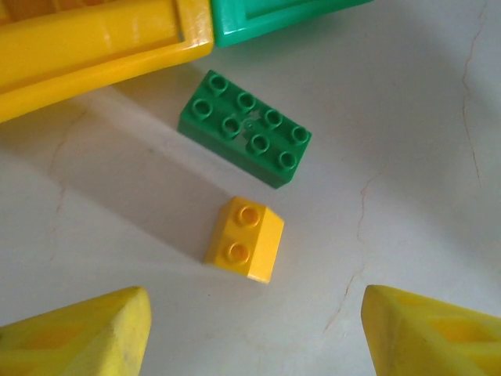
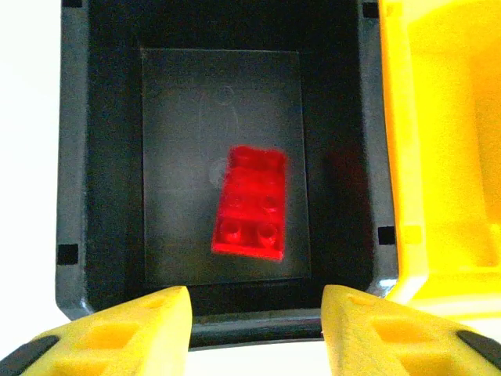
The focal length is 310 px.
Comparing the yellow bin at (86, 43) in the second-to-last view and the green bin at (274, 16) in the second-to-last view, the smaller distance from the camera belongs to the yellow bin.
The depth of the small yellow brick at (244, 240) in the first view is 13.2 cm.
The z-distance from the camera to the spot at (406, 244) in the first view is 19.2 cm.
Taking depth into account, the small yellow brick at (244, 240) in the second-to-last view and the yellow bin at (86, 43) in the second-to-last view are 10.0 cm apart.
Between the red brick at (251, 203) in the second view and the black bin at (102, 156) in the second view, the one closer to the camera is the black bin.
